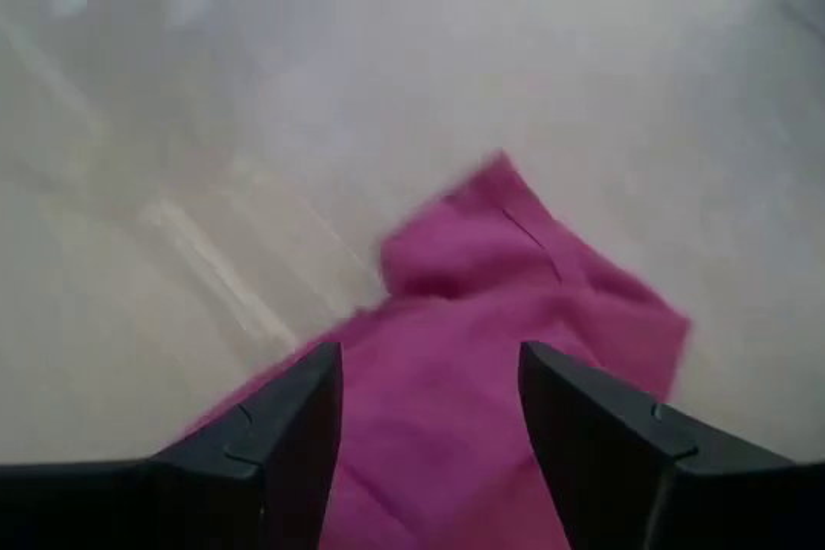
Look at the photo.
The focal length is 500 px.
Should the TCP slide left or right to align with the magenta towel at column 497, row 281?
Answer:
right
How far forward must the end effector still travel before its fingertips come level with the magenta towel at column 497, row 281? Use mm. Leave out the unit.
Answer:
85
